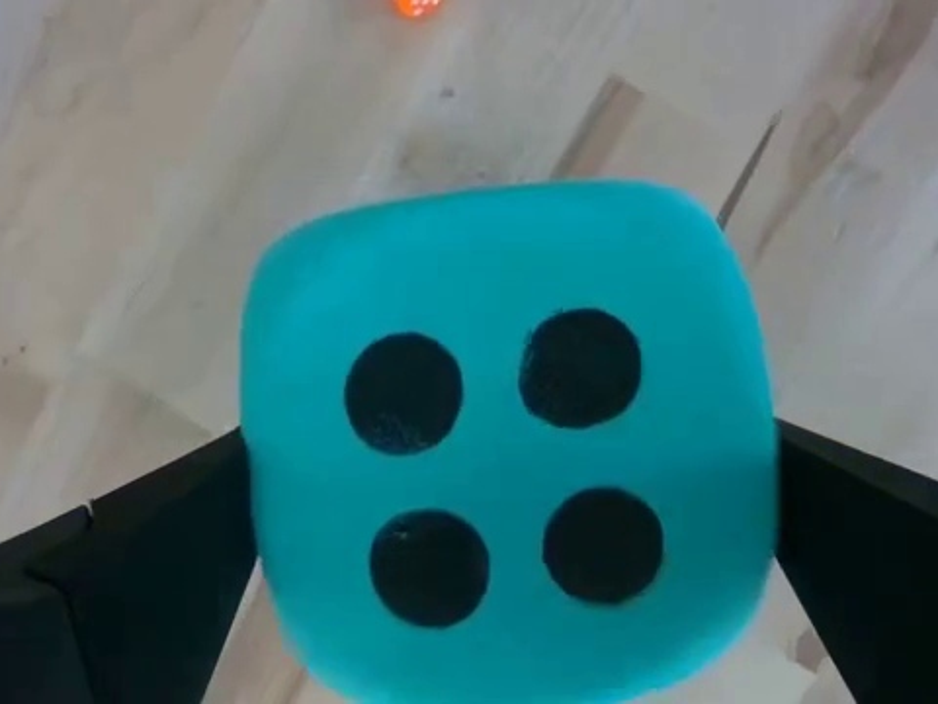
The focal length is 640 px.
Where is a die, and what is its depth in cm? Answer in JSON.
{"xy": [499, 431], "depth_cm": 8.9}
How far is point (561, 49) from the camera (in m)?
0.17
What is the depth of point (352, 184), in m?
0.17
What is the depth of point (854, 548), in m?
0.08
